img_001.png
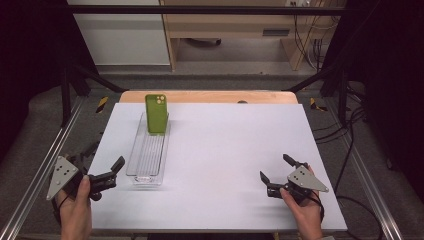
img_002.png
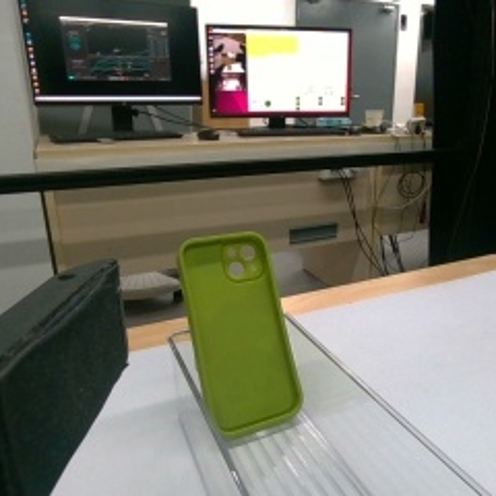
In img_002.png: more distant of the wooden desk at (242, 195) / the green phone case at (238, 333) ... The wooden desk.
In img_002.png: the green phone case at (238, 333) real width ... 7.5 centimetres.
